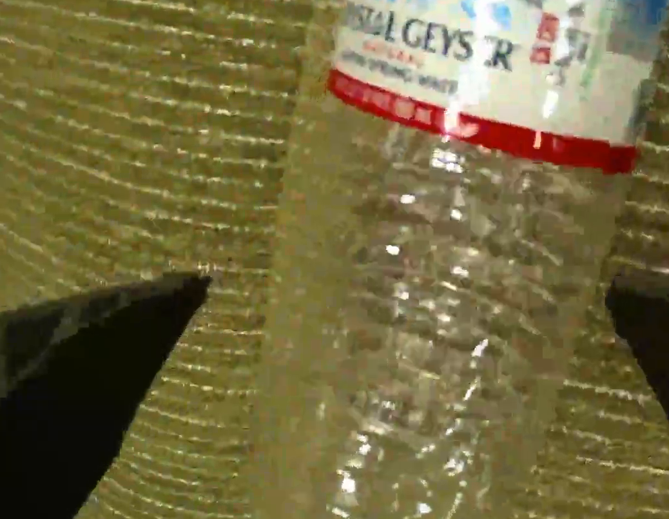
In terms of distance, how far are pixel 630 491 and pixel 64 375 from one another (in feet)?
0.523

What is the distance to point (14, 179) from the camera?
0.253 meters

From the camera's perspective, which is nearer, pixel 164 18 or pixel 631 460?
pixel 631 460

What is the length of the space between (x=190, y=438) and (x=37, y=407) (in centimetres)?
17.5

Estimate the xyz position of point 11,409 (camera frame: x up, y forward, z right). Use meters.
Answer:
(-0.018, 0.076, -0.038)

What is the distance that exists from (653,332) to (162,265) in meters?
0.169

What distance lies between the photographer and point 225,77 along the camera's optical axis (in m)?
0.197

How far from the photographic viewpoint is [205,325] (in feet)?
0.747

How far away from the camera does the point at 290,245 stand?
0.605 feet

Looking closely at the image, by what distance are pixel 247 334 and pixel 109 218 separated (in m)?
0.065

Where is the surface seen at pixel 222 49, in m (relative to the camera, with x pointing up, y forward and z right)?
(0.065, 0.194, -0.037)

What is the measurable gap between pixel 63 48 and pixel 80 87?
18 millimetres

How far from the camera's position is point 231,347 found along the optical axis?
22.9cm

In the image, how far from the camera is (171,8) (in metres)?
0.195

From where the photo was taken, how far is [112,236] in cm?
23.1

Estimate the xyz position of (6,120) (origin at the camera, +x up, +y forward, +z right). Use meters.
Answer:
(0.052, 0.248, -0.133)

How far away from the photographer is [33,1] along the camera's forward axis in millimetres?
225

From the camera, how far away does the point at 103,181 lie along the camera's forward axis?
0.225 m
